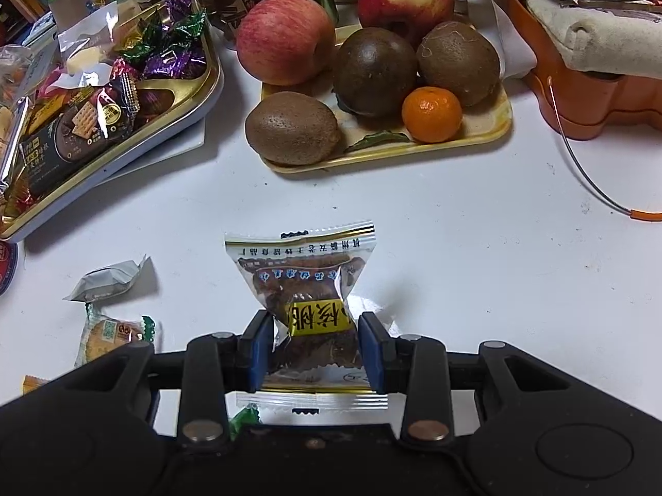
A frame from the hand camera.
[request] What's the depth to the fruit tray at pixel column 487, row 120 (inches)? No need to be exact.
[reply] roughly 10 in
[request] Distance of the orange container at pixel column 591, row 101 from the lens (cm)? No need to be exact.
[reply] roughly 20 cm
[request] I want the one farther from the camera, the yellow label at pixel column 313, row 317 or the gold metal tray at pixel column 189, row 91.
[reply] the gold metal tray
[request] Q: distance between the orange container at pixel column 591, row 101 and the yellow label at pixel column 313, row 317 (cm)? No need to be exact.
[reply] roughly 22 cm
